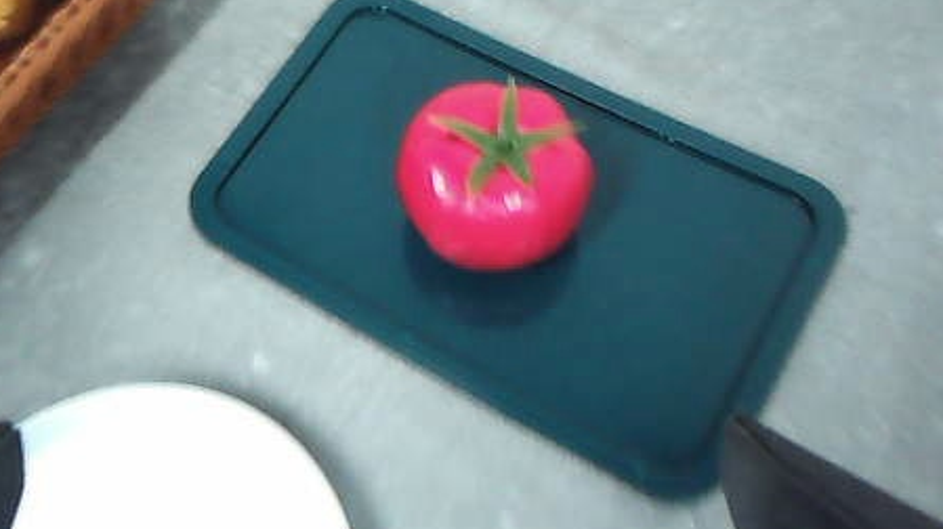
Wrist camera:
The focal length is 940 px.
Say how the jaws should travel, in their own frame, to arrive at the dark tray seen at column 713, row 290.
5.8 inches to the right, 4.1 inches down, 10.5 inches forward
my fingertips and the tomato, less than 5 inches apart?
no
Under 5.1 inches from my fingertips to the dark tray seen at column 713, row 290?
no
